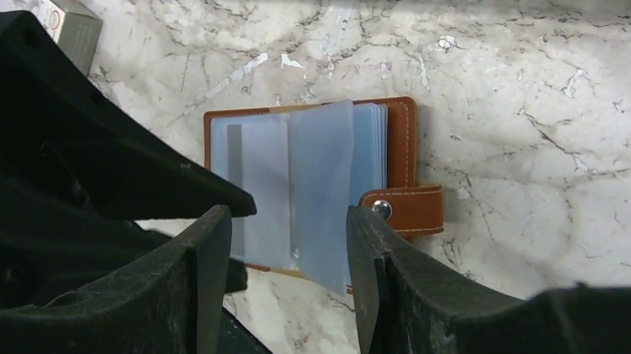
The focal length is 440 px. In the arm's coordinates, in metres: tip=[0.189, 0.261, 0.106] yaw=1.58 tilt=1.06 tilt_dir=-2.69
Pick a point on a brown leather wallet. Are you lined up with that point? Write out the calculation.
Brown leather wallet: pixel (414, 200)
Where the gripper would land if lowered vertically: (405, 199)
Offset right in the picture ≈ 0.016 m
Offset up in the picture ≈ 0.002 m
Picture right, in the arm's axes = (cos(yaw), sin(yaw)) = (cos(1.58), sin(1.58)) = (-0.009, 1.000)
Picture up, in the arm's axes = (-sin(yaw), cos(yaw)) = (-1.000, -0.009)
Move = offset right · picture right + offset up · picture up = 0.016 · (-0.009, 1.000) + 0.002 · (-1.000, -0.009) = (-0.002, 0.016) m
Target = tip + move = (0.189, 0.261) + (-0.002, 0.016) = (0.187, 0.277) m
Length of the move = √((-0.002)² + 0.016²) = 0.016 m
Lined up (within 0.02 m)? 0.016 < 0.02, so yes
